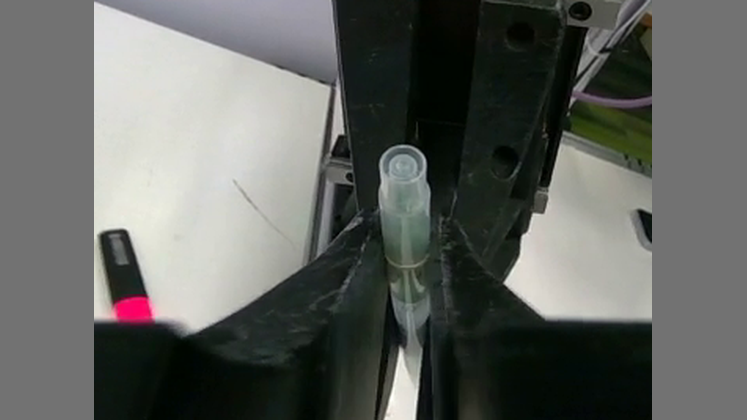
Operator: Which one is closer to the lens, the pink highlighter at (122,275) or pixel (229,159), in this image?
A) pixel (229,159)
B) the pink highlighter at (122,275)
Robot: B
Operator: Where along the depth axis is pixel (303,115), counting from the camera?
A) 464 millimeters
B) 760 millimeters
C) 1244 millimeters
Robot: B
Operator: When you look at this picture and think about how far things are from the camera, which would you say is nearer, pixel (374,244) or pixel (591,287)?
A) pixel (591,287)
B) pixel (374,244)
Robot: B
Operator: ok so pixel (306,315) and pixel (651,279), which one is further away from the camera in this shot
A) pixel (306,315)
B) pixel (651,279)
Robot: B
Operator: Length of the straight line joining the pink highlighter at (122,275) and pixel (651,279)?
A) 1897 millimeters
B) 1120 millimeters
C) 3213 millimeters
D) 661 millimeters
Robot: D
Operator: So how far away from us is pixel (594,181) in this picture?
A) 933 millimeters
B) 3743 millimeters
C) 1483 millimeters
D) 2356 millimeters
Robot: A
